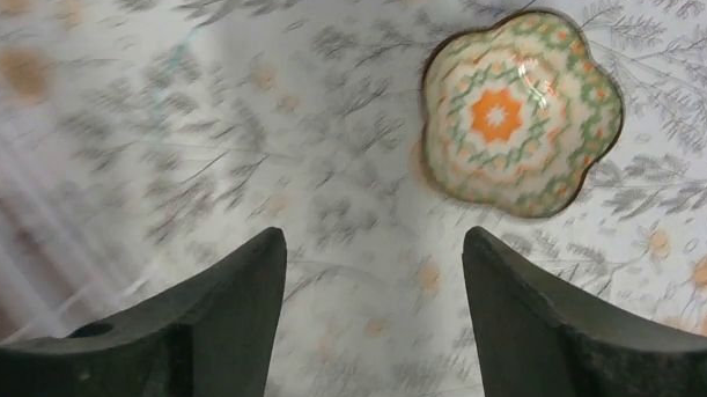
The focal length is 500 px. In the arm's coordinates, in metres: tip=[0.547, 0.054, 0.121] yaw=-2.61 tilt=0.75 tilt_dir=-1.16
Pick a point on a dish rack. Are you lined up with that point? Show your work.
Dish rack: at (15, 217)
Where the gripper would land if lowered straight down: (350, 179)
Offset right in the image ≈ -0.174 m
Offset up in the image ≈ -0.016 m
Image right, in the arm's axes = (cos(yaw), sin(yaw)) = (cos(-2.61), sin(-2.61)) = (-0.862, -0.507)
Image up, in the arm's axes = (-sin(yaw), cos(yaw)) = (0.507, -0.862)
Move = offset right · image right + offset up · image up = -0.174 · (-0.862, -0.507) + (-0.016) · (0.507, -0.862) = (0.142, 0.102) m
New position = tip + move = (0.547, 0.054) + (0.142, 0.102) = (0.689, 0.156) m
Distance to move = √(0.142² + 0.102²) = 0.175 m
Lined up (within 0.02 m)? 0.175 ≥ 0.02, so no
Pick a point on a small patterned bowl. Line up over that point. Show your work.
Small patterned bowl: at (523, 103)
Where the gripper would land if lowered straight down: (350, 179)
Offset right in the image ≈ 0.091 m
Offset up in the image ≈ 0.040 m
Image right, in the arm's axes = (cos(yaw), sin(yaw)) = (cos(-2.61), sin(-2.61)) = (-0.862, -0.507)
Image up, in the arm's axes = (-sin(yaw), cos(yaw)) = (0.507, -0.862)
Move = offset right · image right + offset up · image up = 0.091 · (-0.862, -0.507) + 0.040 · (0.507, -0.862) = (-0.058, -0.081) m
New position = tip + move = (0.547, 0.054) + (-0.058, -0.081) = (0.489, -0.027) m
Distance to move = √((-0.058)² + (-0.081)²) = 0.100 m
Lined up before the move (within 0.02 m)? 0.100 ≥ 0.02, so no
